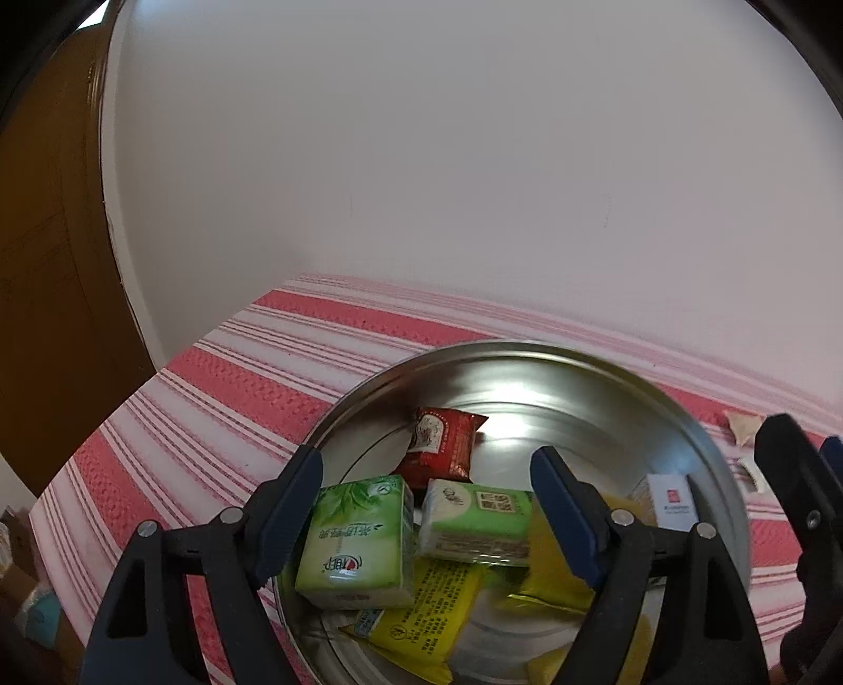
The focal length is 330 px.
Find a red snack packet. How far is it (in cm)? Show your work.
Pixel: (443, 443)
Edge pixels: (409, 445), (470, 463)
Span in the image = sqrt((470 - 409)^2 + (463 - 445)^2) = 64 px
Real span: about 3.9 cm
Depth = focal length * real span / span in the image = 330 * 3.9 / 64 = 20.1 cm
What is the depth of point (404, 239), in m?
0.447
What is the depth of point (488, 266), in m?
0.429
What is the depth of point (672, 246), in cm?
31.1
